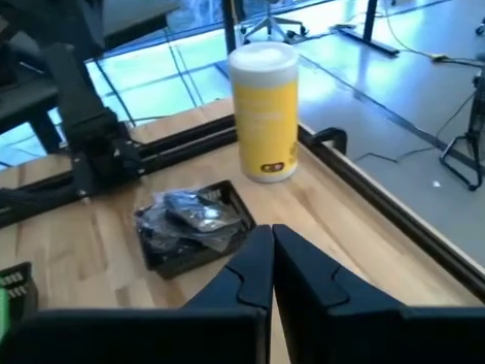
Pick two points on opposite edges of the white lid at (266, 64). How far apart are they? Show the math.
Real size ≈ 9.7 cm
Opposite edges: (229, 64), (297, 64)
Size in pixels = 297 − 229 = 68 px
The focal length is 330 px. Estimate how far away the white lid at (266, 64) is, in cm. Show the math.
Distance = focal length × real size / size in pixels = 330 × 9.7 / 68 = 47.1 cm
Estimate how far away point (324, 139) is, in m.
0.642
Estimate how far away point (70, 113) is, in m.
0.532
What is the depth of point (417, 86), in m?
2.465
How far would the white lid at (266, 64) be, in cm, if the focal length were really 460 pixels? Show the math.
Distance = focal length × real size / size in pixels = 460 × 9.7 / 68 = 65.6 cm
